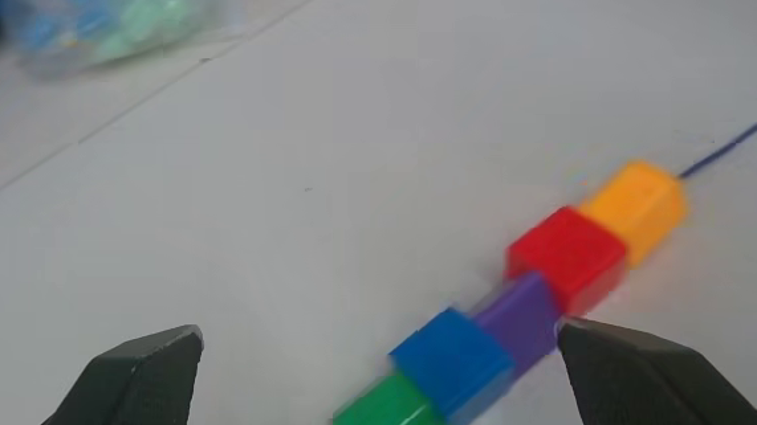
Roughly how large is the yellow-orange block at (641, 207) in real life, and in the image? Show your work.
Real size ≈ 2.9 cm
Edges: (613, 178), (666, 234)
Size in the image = √((666 − 613)² + (234 − 178)²) = 77 px
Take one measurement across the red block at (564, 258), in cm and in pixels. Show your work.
Real size ≈ 3.7 cm
Edges: (525, 234), (612, 288)
Size in the image = √((612 − 525)² + (288 − 234)²) = 102 px
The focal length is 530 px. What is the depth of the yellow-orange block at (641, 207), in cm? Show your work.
Distance = focal length × real size / size in the image = 530 × 2.9 / 77 = 20.0 cm
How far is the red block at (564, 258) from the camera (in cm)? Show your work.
Distance = focal length × real size / size in the image = 530 × 3.7 / 102 = 19.2 cm
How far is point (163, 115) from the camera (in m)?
0.329
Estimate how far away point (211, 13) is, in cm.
36.2
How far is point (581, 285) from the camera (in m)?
0.176
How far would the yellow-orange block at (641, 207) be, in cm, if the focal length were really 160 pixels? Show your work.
Distance = focal length × real size / size in the image = 160 × 2.9 / 77 = 6.0 cm
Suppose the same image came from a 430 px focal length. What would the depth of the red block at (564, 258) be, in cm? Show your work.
Distance = focal length × real size / size in the image = 430 × 3.7 / 102 = 15.6 cm
